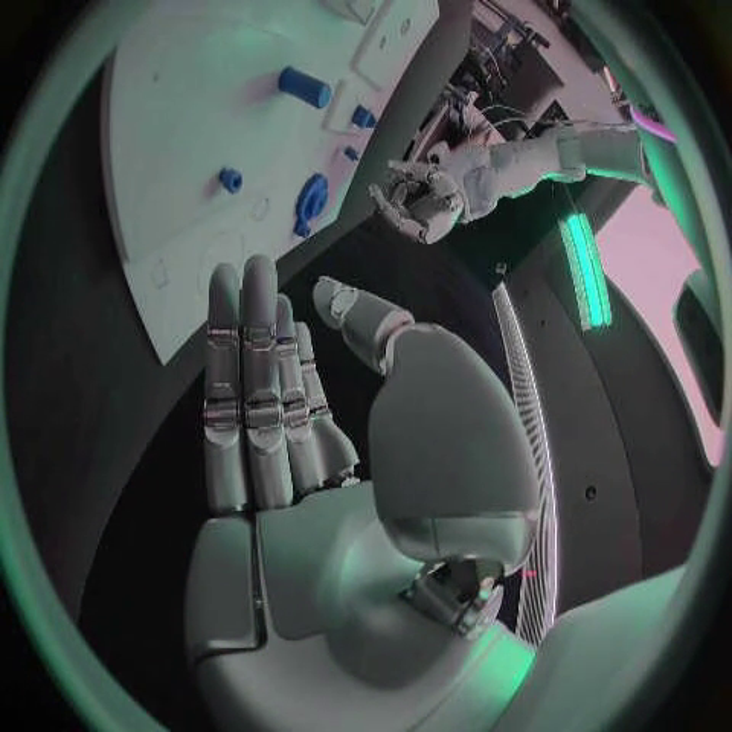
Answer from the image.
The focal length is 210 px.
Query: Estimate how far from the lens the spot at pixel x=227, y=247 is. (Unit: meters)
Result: ~0.170 meters
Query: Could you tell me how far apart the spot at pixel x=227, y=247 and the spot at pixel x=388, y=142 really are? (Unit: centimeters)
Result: ~46.0 centimeters
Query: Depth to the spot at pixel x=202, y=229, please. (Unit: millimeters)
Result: ~126 millimeters
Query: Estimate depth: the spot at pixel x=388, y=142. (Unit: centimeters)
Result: ~39.4 centimeters
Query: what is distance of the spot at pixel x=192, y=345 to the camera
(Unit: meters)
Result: ~0.210 meters
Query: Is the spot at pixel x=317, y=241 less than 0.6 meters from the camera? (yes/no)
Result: Yes
